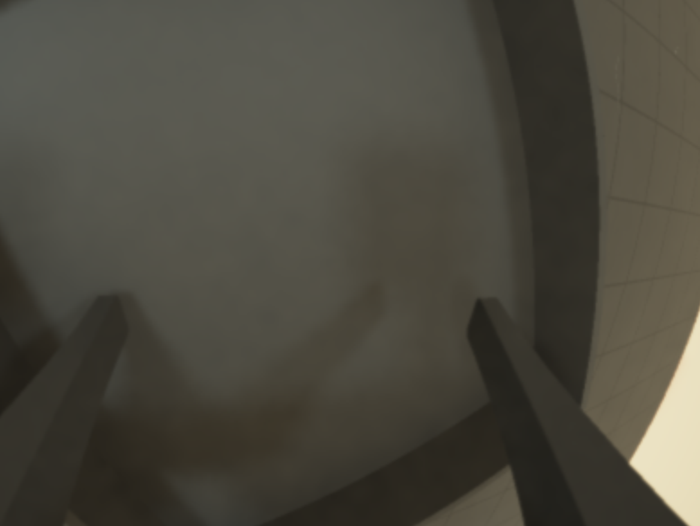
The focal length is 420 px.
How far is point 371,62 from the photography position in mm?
105

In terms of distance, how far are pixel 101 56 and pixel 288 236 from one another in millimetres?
66

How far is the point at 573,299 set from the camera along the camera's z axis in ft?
0.477

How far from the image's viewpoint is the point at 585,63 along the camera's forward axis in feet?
0.323

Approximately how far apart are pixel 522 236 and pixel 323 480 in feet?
0.394

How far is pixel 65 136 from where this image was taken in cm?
7.8

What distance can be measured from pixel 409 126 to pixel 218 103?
0.054 meters

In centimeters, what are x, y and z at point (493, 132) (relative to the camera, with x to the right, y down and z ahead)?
(4.9, -4.2, 13.0)

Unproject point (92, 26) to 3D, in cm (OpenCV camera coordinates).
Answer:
(-5.7, -5.5, 7.3)

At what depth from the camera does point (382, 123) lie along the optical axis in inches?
4.42

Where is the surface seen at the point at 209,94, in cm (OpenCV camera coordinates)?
(-3.2, -4.0, 9.0)

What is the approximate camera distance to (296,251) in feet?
0.372

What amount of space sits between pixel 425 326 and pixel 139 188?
3.99 inches

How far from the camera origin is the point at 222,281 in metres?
0.107

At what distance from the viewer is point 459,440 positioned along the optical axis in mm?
165

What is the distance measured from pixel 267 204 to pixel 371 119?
3.7 centimetres

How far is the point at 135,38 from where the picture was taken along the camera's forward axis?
78 mm
